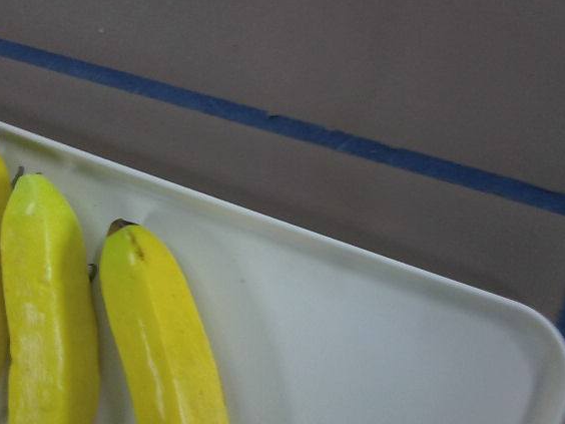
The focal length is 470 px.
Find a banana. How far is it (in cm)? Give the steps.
Location: (154, 319)
Opposite edges: (114, 337), (197, 314)
Apparent size = √((197 - 114)² + (337 - 314)²) = 86 px
Actual size ≈ 3.8 cm
Depth = focal length · actual size / apparent size = 470 · 3.8 / 86 = 20.8 cm
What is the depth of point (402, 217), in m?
0.227
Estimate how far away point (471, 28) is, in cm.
22.9
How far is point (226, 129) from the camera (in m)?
0.246
